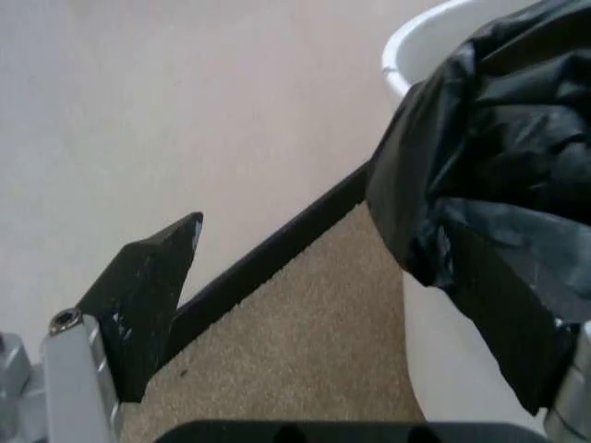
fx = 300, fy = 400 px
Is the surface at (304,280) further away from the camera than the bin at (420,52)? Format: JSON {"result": true}
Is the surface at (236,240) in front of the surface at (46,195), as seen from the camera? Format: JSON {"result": false}
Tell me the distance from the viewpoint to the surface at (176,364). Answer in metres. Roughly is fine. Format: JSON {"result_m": 0.43}
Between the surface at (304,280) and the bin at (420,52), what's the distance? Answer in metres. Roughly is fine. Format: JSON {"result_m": 0.30}
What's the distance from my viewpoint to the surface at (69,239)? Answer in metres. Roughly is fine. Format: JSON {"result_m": 0.32}
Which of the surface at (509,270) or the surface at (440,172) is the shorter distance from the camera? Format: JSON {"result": "surface at (509,270)"}
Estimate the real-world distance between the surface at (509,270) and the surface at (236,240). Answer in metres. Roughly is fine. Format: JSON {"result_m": 0.39}
